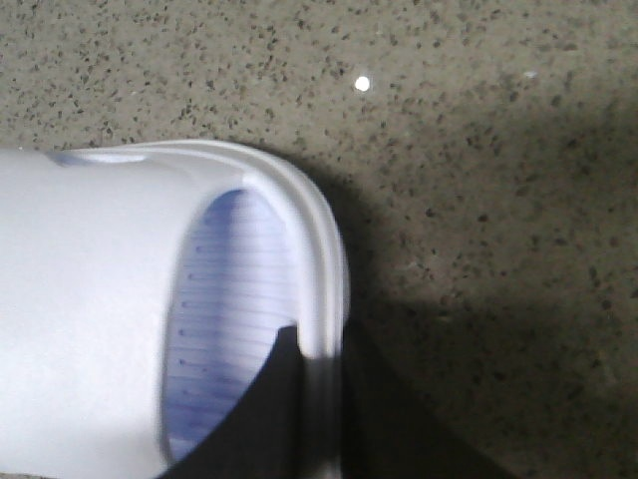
depth reading for the spot at (x=322, y=461) (mm)	100
nearer item, the spot at (x=105, y=101) vs the spot at (x=395, y=61)	spot at (x=395, y=61)
distance from camera to the spot at (x=207, y=315) (mm)	138
